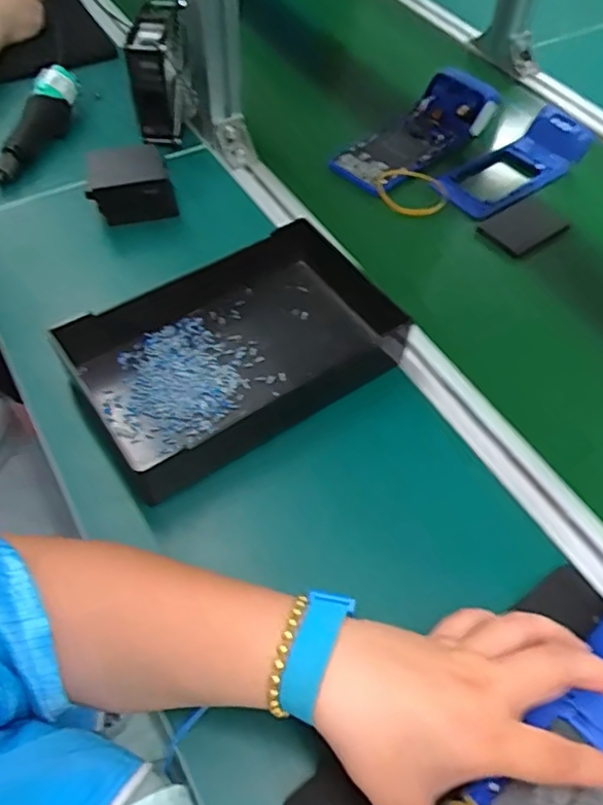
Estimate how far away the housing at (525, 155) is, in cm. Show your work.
Endpoints: (456, 207), (580, 123)
Real size: about 17.4 cm
Size in pixels = sqrt((580 - 456)^2 + (207 - 123)^2) = 150 px
Focal length: about 640 px
Distance from the camera = focal length * real size / size in pixels = 640 * 17.4 / 150 = 74.2 cm
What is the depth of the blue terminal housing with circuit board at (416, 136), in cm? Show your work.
Endpoints: (358, 186), (484, 82)
Real size: about 19.3 cm
Size in pixels = sqrt((484 - 358)^2 + (186 - 82)^2) = 163 px
Distance from the camera = focal length * real size / size in pixels = 640 * 19.3 / 163 = 75.8 cm
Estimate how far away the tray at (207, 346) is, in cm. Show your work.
Endpoints: (94, 432), (367, 276)
Real size: about 26.5 cm
Size in pixels = sqrt((367 - 94)^2 + (432 - 276)^2) = 314 px
Distance from the camera = focal length * real size / size in pixels = 640 * 26.5 / 314 = 54.0 cm
